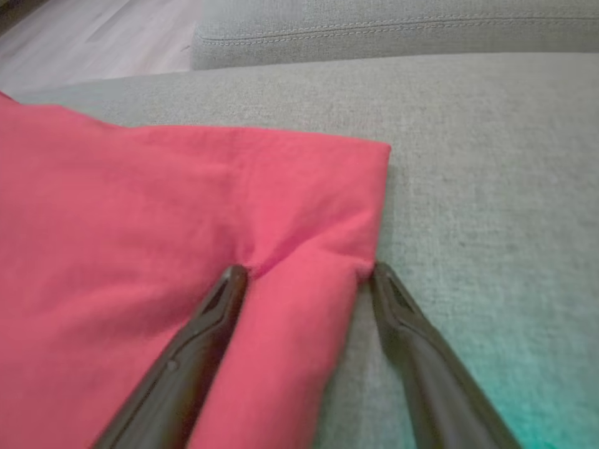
For this image, determine the depth of the spot at (1,53). Tell me briefly. Answer: Roughly 150 centimeters.
The spot at (68,49) is how far from the camera? Answer in a sentence. Answer: The depth is 133 centimeters.
Camera distance of the spot at (246,52)? Answer in a sentence. Answer: The camera is 35 centimeters from the spot at (246,52).
Tell me the distance from the viewpoint to the spot at (530,35). Tell me briefly. Answer: Depth: 29 centimeters.
how far away is the spot at (106,40) from the camera in this shot
Tell me briefly. Answer: Close to 130 centimeters.
Which of the spot at (129,37) or the spot at (545,31) is the shorter distance from the camera? Tell me briefly. Answer: The spot at (545,31), by the look of it.
